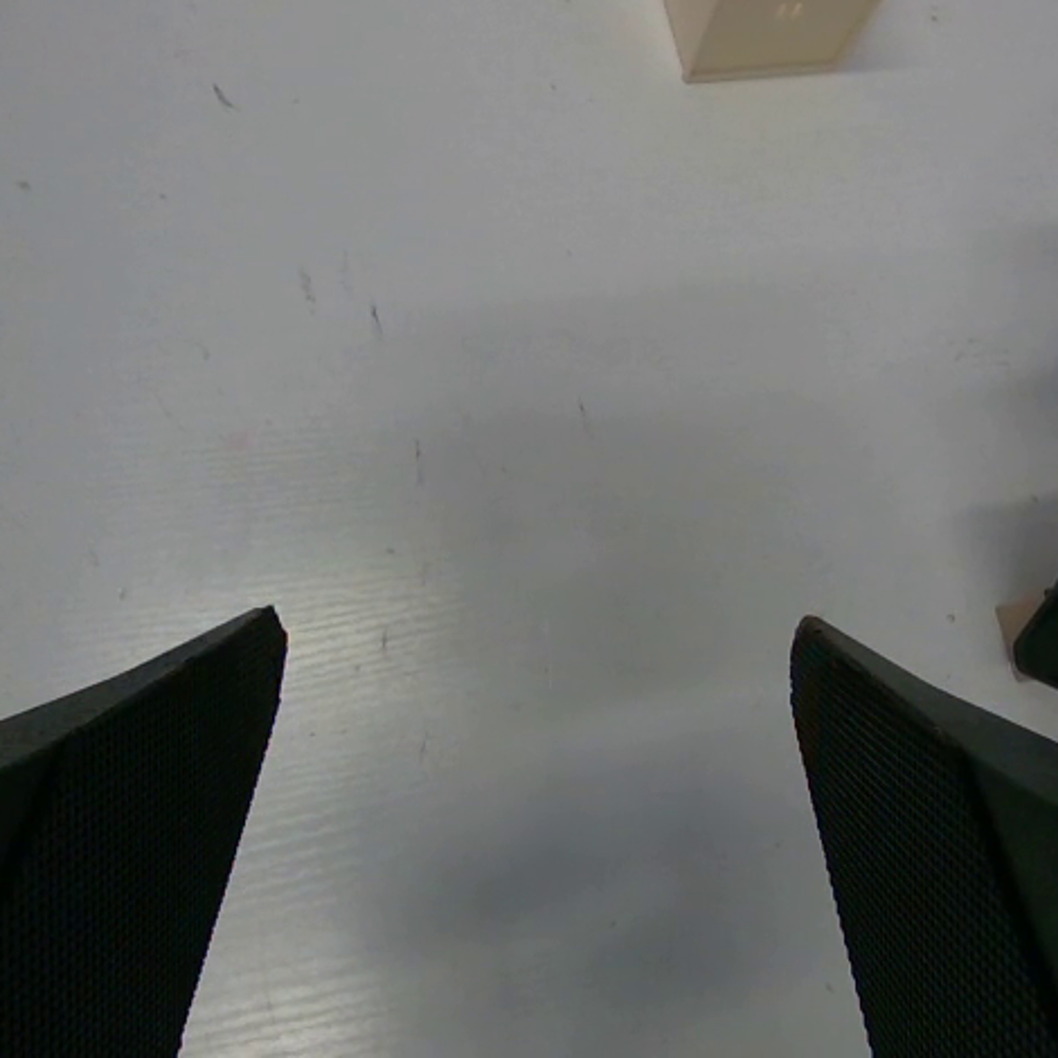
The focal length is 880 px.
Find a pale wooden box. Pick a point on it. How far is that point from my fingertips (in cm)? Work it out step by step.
Where the fingertips would meet: pixel (531, 628), depth ~ 14.9 cm
Pale wooden box: pixel (741, 28), depth ~ 35.0 cm
Ahead = object depth - fingertip depth = 35.0 - 14.9 = 20.1 cm
Right of the fingertips ~ 7.6 cm
Down from the fingertips ~ -21.6 cm
Total distance = sqrt(ahead**2 + right**2 + down**2) = sqrt(20.1**2 + 7.6**2 + (-21.6)**2) = 30.5 cm
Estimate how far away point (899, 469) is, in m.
0.351
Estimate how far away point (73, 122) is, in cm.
33.3
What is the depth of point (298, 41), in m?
0.354
